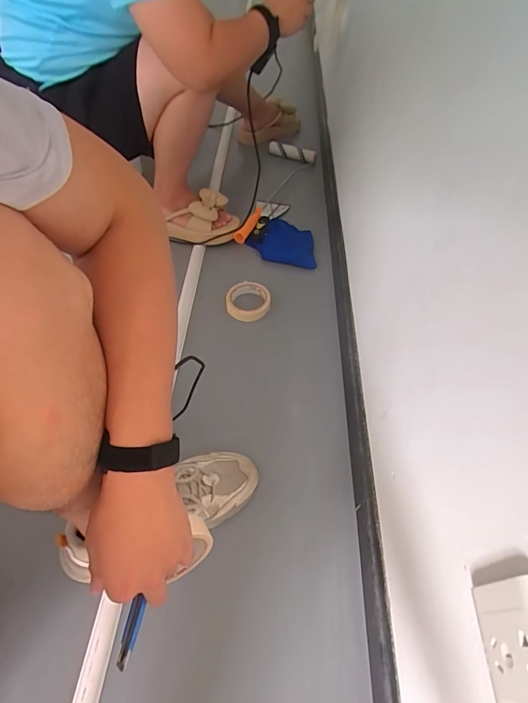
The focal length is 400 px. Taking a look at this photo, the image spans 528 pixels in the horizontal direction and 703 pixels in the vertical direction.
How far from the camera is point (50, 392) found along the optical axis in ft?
0.826

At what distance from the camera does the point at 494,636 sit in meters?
0.284

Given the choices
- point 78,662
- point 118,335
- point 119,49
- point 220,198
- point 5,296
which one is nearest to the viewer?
point 5,296

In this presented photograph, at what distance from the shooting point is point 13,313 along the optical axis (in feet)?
0.696

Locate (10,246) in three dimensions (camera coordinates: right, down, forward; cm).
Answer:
(-13.5, -5.6, 21.3)

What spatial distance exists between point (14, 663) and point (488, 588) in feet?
1.890

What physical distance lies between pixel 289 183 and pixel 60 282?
3.406 feet

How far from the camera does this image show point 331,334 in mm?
994

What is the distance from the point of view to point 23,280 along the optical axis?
0.705 ft

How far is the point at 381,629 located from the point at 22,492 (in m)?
0.466

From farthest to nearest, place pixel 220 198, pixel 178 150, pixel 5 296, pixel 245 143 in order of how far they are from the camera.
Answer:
pixel 245 143 → pixel 220 198 → pixel 178 150 → pixel 5 296

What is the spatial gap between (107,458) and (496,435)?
432mm

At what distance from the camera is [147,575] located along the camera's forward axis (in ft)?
1.183

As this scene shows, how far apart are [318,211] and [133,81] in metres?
0.552

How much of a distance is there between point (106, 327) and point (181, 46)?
572mm

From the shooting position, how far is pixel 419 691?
44.6 cm

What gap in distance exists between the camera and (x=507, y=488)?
1.507 ft

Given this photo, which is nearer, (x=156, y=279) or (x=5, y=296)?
(x=5, y=296)

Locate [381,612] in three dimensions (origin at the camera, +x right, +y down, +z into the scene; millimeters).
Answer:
(152, 339, 521)

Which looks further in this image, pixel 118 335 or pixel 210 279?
pixel 210 279

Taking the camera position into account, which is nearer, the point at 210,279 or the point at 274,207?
the point at 210,279

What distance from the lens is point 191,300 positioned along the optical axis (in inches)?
42.93

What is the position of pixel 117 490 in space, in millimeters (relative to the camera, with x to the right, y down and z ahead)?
(-125, 119, 342)
